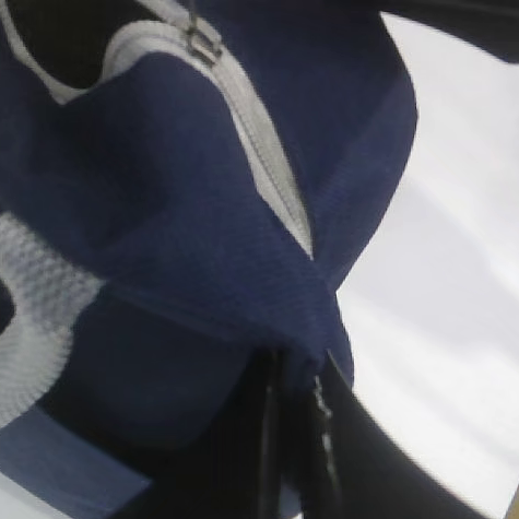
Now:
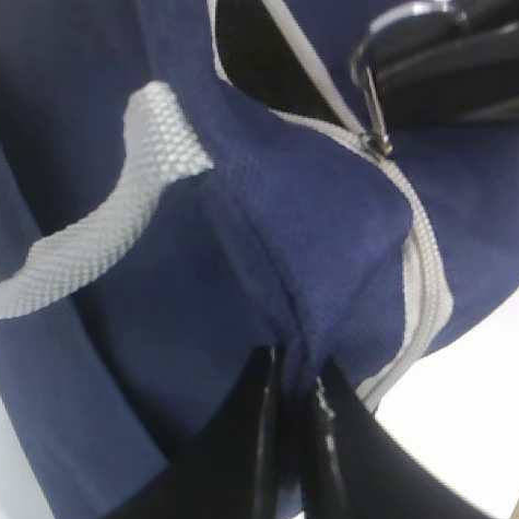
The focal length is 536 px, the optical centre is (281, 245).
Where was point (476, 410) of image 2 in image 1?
[452, 438]
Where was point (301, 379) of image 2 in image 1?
on the gripper
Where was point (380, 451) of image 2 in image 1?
on the gripper
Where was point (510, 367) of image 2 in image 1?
[488, 389]
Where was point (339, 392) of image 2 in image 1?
on the gripper
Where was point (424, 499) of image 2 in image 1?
on the gripper
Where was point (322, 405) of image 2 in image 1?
on the gripper
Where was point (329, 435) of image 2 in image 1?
on the gripper
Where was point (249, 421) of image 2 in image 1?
on the gripper
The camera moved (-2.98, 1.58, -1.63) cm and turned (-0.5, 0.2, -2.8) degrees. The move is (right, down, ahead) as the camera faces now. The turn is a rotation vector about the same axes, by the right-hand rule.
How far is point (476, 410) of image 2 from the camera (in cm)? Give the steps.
Same point in image 1: (452, 438)
Lens distortion: small
Corrected for the turn = (452, 438) rotated by (0.5, -0.2, 2.8) degrees = (440, 441)
Shift in x = 440 − 476 = -36 px
Pixels from centre = 440 − 281 = 159 px
Depth = (focal length × move right − pixels from centre × move ahead) / shift = (536 × (-2.98) − 159 × (-1.63)) / (-36) = (-1597.28 − (-259.17)) / (-36) = -1338.11 / (-36) = 37.2 cm
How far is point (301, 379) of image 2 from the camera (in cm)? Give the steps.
Same point in image 1: it moves with the camera, so can't triangulate
Estimated depth ≈ 10.0 cm
